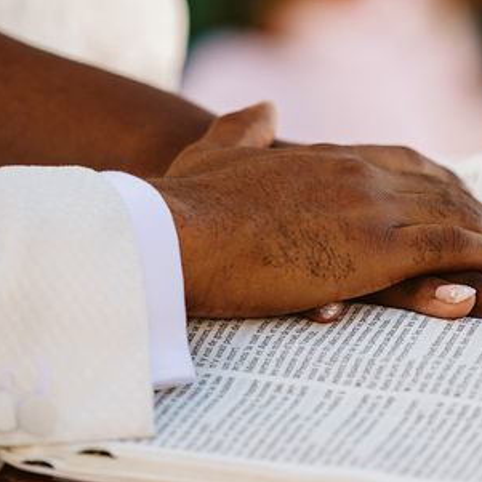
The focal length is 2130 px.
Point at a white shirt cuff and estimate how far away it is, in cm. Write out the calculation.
Location: (159, 279)
Endpoints: (135, 176), (178, 385)
Size in the image = sqrt((178 - 135)^2 + (385 - 176)^2) = 213 px
Physical size: about 7.7 cm
Distance = focal length * physical size / size in the image = 2130 * 7.7 / 213 = 77.0 cm
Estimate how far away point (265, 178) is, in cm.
84.6
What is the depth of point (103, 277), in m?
0.749
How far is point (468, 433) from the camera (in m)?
0.717
